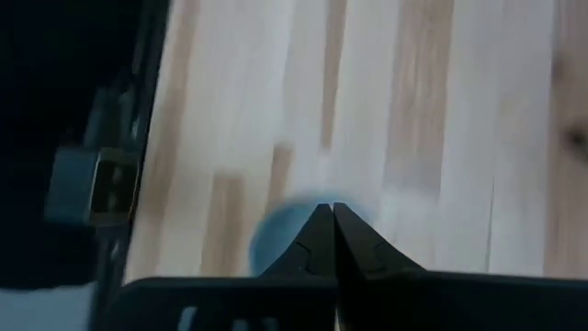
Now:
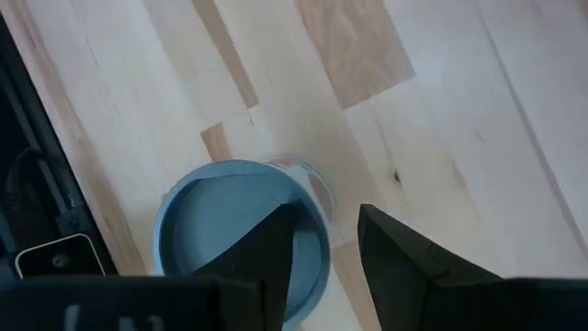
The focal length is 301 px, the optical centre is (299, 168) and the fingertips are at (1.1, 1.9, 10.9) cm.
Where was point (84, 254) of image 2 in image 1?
[130, 180]
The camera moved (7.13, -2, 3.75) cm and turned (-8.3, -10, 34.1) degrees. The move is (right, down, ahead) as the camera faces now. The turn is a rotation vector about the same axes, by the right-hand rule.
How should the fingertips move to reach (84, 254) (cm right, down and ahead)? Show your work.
Match in image 1: (130, 180)
Lens distortion: small
With the camera's turn undone = (130, 180) rotated by (8.3, 10, -34.1) degrees = (213, 210)
Disparity in x = 213 − 84 = 129 px
Pixels from centre = 213 − 299 = -86 px
Depth = (focal length × move right − pixels from centre × move ahead) / disparity = (301 × 7.13 − (-86) × 3.75) / 129 = (2146.13 − (-322.5)) / 129 = 2468.63 / 129 = 19.1 cm
Right of the camera ≈ -13.9 cm
Down from the camera ≈ 5.5 cm
From the fingertips = (right, down, depth) − fingertips = (-13.9, 5.5, 19.1) − (1.1, 1.9, 10.9) = (-15.0, 3.6, 8.2) cm
If I closed now, would that point be between the fingertips? no
